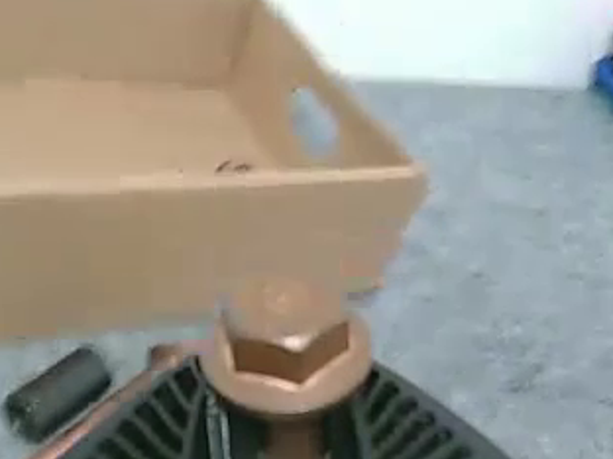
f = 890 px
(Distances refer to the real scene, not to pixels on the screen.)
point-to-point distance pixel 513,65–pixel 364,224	33.4 centimeters
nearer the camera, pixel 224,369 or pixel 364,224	pixel 224,369
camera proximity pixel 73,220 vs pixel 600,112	pixel 73,220
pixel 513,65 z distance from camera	65.2 centimeters
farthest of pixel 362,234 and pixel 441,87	pixel 441,87
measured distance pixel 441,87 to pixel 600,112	14.1 centimeters
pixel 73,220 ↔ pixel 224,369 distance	19.8 centimeters
